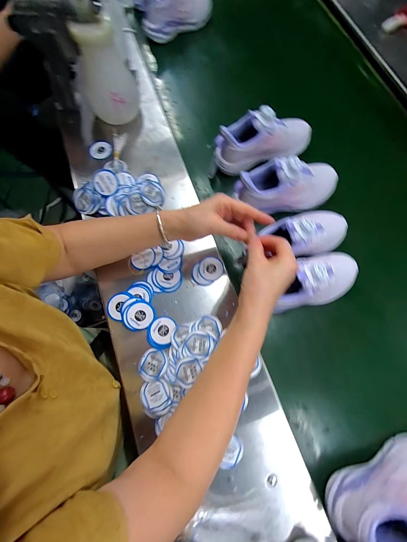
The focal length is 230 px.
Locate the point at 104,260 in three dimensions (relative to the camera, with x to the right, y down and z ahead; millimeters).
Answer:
(-165, -17, 388)

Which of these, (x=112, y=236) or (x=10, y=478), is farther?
(x=112, y=236)

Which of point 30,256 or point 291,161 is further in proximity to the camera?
point 291,161

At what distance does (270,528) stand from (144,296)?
15.29 inches

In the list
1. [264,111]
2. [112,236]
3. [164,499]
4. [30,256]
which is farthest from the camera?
[264,111]

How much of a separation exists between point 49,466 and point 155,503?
0.332 feet

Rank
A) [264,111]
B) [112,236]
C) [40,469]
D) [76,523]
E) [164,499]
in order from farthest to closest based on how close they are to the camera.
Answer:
[264,111], [112,236], [164,499], [40,469], [76,523]

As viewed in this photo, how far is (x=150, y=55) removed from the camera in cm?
64.2

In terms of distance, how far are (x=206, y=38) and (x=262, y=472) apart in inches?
37.36

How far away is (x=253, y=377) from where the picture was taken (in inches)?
15.63

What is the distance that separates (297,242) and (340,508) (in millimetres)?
393

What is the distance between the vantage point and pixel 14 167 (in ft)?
2.83

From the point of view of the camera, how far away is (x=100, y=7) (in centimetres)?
36.2

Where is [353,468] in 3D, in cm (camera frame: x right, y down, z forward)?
(23.5, 31.0, 36.7)

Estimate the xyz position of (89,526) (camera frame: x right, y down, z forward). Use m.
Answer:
(-0.085, 0.191, 0.175)

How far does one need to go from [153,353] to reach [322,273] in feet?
1.00

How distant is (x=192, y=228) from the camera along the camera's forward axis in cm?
34.3

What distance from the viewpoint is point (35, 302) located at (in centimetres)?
29.6

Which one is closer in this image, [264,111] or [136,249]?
[136,249]

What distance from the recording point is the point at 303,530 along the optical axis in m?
0.35

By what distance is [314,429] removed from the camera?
0.41 meters

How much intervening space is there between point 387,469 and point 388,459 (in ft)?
0.07

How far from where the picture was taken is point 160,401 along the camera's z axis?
371 millimetres
